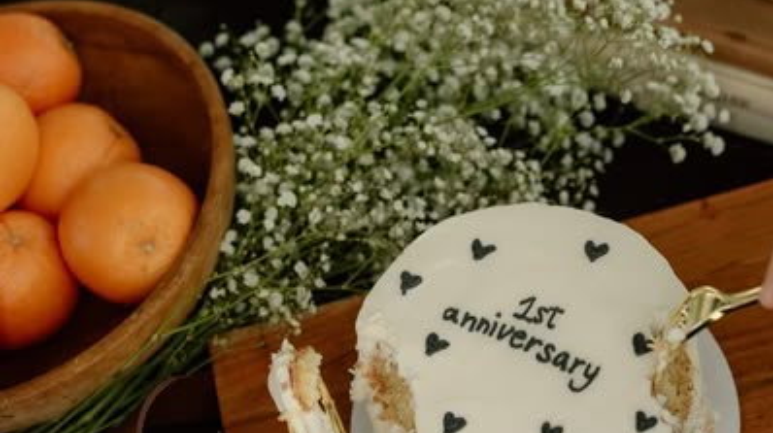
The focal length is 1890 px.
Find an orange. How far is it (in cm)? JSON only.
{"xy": [125, 228], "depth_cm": 92.5}
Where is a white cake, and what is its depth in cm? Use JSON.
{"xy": [531, 387], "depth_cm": 86.7}
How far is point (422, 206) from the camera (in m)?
0.982
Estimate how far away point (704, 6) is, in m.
1.051
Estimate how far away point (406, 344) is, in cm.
88.4
